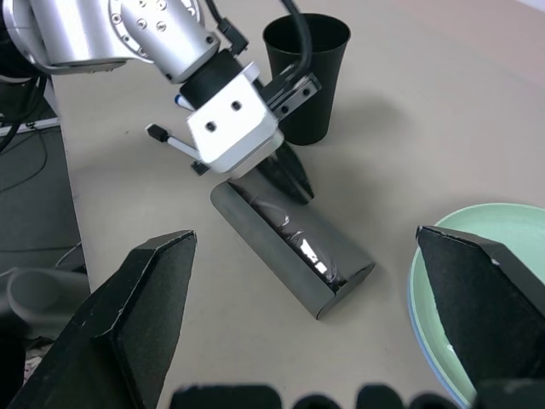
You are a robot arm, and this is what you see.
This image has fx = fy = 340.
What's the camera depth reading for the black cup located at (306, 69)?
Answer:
Roughly 0.226 metres.
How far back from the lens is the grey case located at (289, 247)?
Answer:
Somewhere near 0.277 metres.
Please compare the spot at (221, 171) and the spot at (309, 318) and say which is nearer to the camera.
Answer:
The closer one is the spot at (221, 171).
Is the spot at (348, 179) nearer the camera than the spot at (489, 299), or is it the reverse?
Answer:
the spot at (489, 299)
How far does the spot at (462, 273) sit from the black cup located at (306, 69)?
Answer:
Approximately 0.183 metres.
